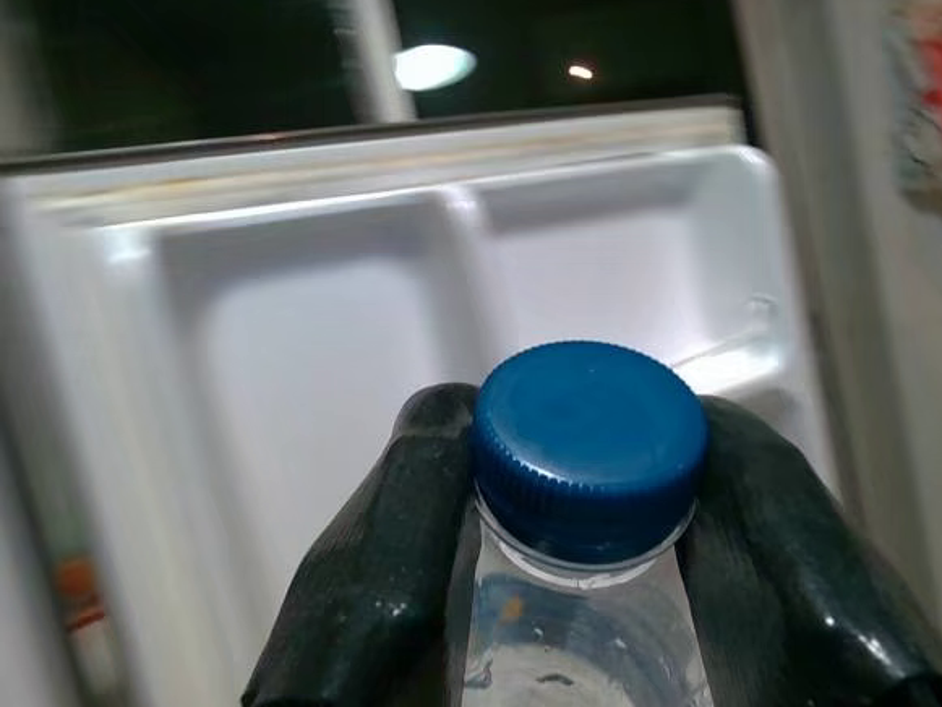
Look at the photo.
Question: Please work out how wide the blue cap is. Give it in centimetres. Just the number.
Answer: 2.6

